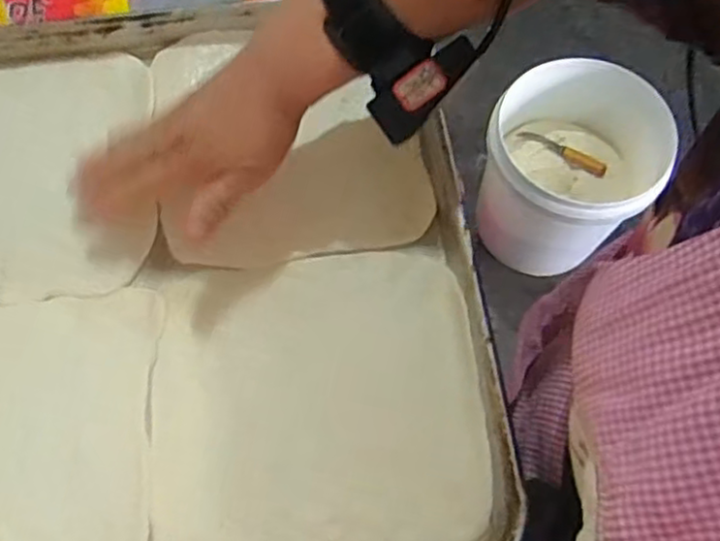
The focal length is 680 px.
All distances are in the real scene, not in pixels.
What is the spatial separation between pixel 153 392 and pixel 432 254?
0.195 m

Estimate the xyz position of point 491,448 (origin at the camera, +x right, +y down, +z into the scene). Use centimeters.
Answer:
(7.6, 10.2, 40.0)

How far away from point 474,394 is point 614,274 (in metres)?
0.136

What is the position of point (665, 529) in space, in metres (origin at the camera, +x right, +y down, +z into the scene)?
(0.116, 0.098, 0.267)

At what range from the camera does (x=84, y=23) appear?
48.7 cm

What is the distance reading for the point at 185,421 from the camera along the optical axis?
40.9cm

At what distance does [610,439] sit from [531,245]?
1.107m

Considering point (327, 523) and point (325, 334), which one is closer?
point (327, 523)

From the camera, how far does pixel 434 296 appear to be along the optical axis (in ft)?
1.452

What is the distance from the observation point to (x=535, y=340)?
74.7 centimetres

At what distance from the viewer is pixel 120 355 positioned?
42.0cm

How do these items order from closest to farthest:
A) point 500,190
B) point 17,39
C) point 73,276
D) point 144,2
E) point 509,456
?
point 509,456 → point 73,276 → point 17,39 → point 144,2 → point 500,190

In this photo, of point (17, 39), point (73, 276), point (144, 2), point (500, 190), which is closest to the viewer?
point (73, 276)

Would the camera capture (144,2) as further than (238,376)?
Yes

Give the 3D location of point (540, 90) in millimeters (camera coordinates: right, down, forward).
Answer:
(351, -351, 1327)

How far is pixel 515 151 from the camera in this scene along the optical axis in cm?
135.0

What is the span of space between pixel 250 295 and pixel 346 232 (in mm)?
75

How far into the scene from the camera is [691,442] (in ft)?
0.871

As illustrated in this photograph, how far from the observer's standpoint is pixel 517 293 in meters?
1.458

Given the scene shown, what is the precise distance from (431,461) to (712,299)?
20.0 centimetres

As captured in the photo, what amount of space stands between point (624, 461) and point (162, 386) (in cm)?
26.3

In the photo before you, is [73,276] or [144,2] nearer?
[73,276]

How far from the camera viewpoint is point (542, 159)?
1.349m
